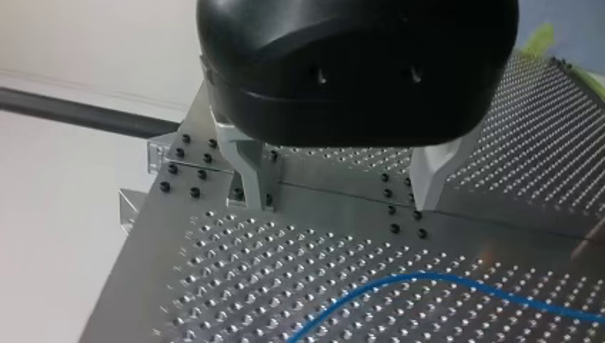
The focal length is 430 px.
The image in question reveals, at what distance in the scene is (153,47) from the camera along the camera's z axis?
1.570 metres

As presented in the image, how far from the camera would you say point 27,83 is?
1.678 meters

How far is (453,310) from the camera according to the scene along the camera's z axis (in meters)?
0.395

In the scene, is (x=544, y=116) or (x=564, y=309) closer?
(x=564, y=309)

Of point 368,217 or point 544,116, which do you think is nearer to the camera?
point 368,217

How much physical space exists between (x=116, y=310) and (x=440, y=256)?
30.5 centimetres

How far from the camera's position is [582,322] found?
16.42 inches

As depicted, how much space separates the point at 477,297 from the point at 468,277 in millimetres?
24

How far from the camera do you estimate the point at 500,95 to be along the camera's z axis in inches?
32.90

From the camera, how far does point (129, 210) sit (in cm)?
44.4

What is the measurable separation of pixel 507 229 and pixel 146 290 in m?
0.397

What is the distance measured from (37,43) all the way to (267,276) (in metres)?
1.655

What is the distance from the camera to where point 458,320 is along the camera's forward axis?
0.386 meters

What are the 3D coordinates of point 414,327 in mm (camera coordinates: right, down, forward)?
(91, 121, 370)

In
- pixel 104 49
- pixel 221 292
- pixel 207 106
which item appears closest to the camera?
pixel 221 292

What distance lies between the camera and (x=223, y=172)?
47.5 cm

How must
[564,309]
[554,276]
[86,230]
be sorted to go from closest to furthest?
[86,230]
[564,309]
[554,276]

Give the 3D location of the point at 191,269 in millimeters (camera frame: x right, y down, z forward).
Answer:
(-98, 71, 367)

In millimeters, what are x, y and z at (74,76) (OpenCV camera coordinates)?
(-889, -414, 1665)

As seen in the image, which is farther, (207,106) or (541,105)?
(541,105)

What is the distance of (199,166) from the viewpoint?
0.473 metres

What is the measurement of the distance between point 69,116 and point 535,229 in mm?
592

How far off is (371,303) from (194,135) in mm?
284
